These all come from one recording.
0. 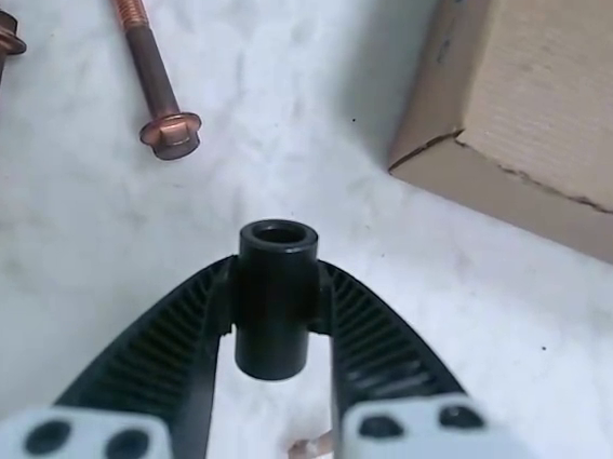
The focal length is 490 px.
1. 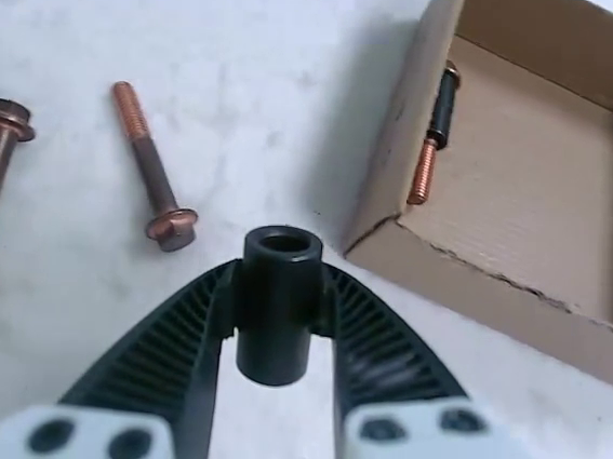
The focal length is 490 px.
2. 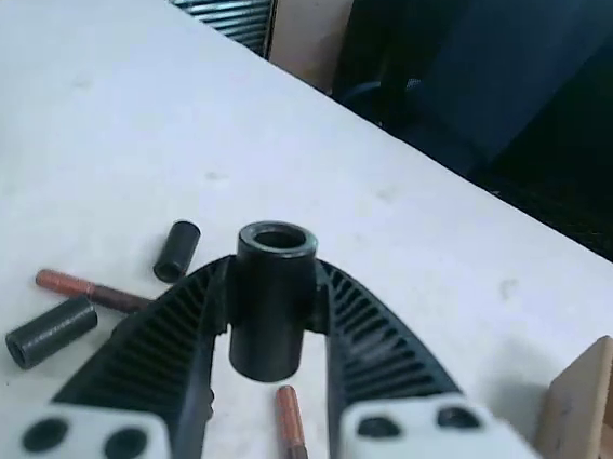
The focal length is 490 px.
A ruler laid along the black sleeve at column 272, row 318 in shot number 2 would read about 4.2 cm.
